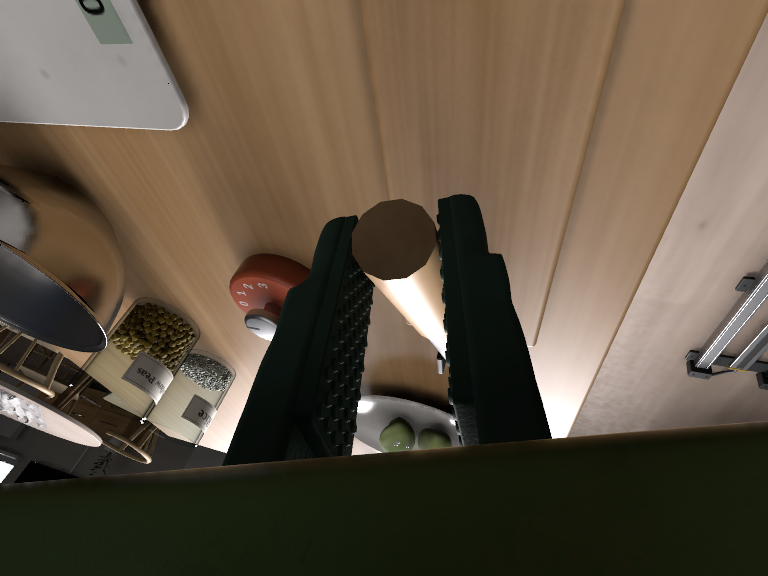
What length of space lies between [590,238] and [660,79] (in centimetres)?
10.2

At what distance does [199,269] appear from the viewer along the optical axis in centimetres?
45.6

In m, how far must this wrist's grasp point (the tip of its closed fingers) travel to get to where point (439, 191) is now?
0.128

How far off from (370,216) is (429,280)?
0.023 metres

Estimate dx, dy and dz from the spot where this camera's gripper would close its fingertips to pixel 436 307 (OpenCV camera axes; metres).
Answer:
(0.010, 0.030, 0.000)

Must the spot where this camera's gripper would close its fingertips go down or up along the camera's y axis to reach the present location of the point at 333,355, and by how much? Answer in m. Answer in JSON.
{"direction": "down", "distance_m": 0.037}

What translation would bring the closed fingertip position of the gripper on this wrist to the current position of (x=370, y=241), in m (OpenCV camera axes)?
(-0.010, 0.012, -0.032)

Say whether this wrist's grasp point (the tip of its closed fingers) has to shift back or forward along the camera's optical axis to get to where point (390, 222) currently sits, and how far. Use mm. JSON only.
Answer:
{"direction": "back", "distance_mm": 32}

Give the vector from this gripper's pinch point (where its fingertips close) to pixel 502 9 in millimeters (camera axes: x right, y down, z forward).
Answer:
(42, -91, 39)

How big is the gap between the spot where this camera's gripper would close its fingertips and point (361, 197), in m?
0.174

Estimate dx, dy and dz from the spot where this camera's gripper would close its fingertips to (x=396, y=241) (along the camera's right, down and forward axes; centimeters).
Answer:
(-0.4, 1.2, -3.4)

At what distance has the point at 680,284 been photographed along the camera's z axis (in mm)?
1430

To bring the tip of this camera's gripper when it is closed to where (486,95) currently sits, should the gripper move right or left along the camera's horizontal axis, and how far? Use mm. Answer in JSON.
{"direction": "right", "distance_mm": 42}

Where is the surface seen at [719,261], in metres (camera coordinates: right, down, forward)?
(0.999, -0.079, 1.321)

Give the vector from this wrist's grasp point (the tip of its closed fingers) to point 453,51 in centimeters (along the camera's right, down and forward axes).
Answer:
(2.5, -8.4, 5.8)

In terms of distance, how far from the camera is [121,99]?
0.932 ft

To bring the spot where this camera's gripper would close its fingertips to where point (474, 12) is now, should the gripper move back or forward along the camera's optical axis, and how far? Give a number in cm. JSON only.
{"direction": "forward", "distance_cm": 4.3}

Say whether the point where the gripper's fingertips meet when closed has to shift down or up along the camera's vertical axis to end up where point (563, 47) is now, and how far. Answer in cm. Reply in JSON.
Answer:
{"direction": "up", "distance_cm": 7.8}

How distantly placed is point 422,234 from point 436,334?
3.18 inches

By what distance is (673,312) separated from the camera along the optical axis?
1531 millimetres
